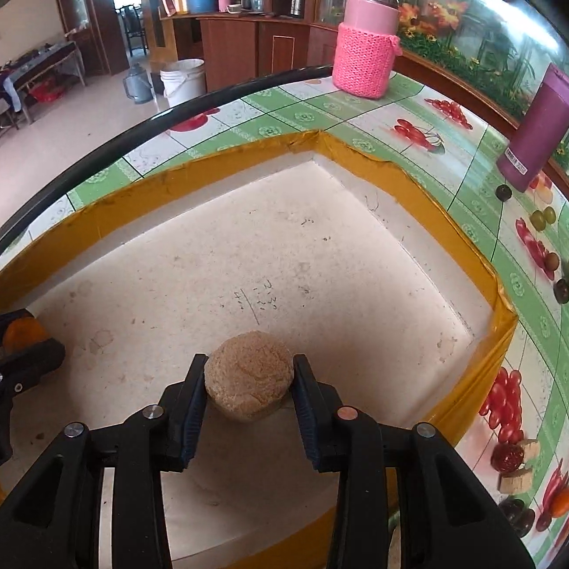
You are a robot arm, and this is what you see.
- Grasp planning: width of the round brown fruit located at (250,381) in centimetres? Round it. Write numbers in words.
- Four centimetres.
